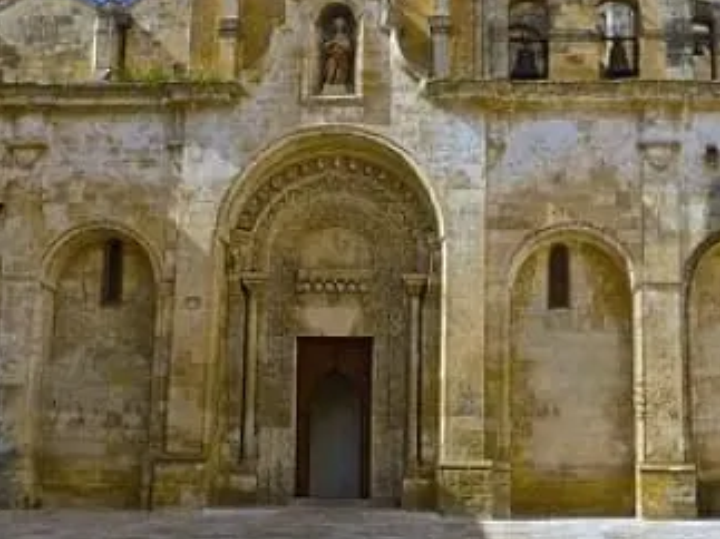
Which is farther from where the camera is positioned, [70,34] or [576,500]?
[70,34]

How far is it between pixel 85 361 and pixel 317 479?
4.14 meters

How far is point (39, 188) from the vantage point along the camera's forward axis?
18.9 metres

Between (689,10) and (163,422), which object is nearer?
(163,422)

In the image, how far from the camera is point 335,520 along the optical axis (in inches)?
628

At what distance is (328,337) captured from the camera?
62.5 feet

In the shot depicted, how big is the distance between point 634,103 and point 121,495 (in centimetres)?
989

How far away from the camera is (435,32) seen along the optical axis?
69.7 feet

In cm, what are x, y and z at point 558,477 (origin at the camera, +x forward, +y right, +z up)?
(1784, 296, -311)

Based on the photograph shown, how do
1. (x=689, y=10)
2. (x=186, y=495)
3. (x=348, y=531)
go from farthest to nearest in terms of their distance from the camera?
(x=689, y=10)
(x=186, y=495)
(x=348, y=531)

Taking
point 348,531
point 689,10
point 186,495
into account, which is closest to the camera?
point 348,531

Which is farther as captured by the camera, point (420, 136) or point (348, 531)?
point (420, 136)

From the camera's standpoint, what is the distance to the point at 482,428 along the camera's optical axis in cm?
1727

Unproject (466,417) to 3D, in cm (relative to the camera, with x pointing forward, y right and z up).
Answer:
(1730, 155, -214)

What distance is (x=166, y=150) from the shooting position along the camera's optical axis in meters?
18.8

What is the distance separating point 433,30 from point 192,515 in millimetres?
9773

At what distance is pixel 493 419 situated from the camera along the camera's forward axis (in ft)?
57.1

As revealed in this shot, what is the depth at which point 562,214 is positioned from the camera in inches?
712

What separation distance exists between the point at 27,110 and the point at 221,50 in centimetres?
411

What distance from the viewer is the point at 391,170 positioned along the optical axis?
19.0 metres

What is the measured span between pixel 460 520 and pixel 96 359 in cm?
636

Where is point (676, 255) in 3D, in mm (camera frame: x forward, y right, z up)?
(17802, 4748, 222)

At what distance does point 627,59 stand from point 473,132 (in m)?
5.76
